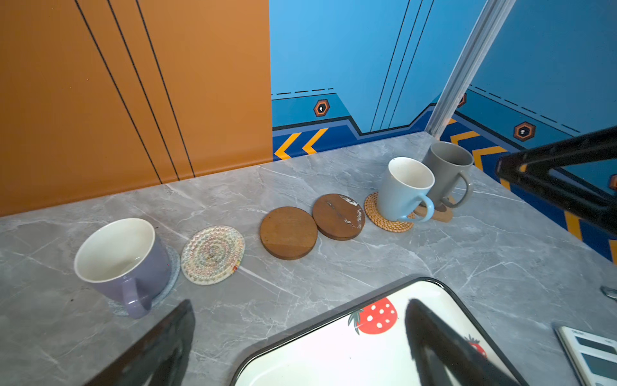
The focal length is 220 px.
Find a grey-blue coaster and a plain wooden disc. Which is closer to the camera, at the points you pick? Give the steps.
Grey-blue coaster: at (116, 307), depth ~ 31.3 cm
Plain wooden disc: at (288, 229), depth ~ 41.1 cm
Comparison: 31.3 < 41.1
Closer: grey-blue coaster
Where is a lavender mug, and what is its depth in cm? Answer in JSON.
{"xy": [120, 259], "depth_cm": 32.3}
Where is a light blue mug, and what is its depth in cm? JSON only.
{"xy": [399, 203], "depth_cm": 40.2}
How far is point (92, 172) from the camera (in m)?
0.441
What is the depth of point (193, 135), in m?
0.475
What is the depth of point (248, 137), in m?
0.530
